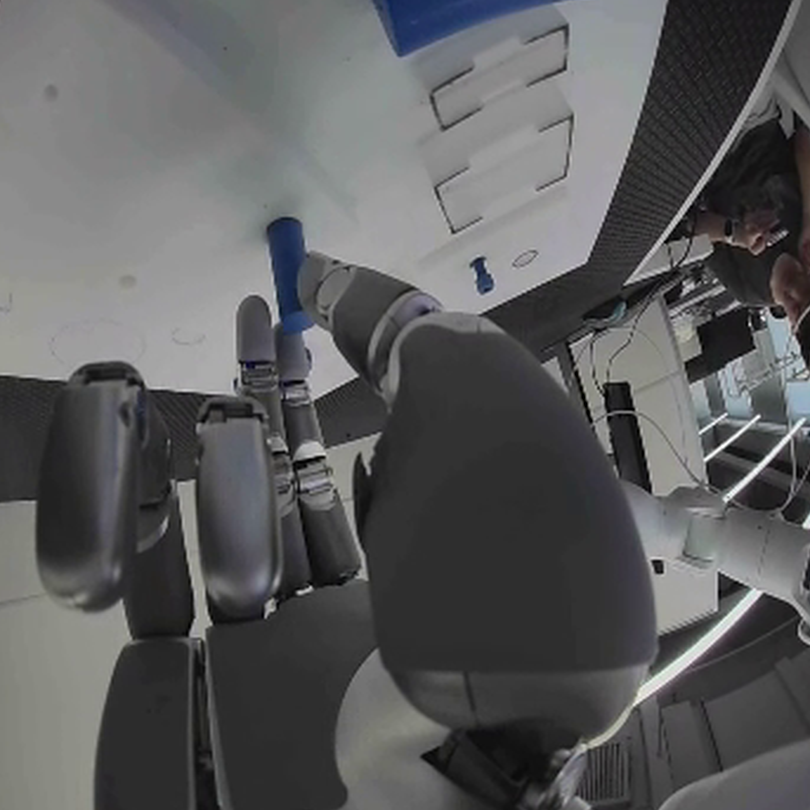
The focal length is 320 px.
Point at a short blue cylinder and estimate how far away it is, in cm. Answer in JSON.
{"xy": [284, 237], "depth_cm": 12.7}
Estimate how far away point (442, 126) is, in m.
0.105
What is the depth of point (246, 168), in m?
0.108
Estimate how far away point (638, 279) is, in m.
0.464
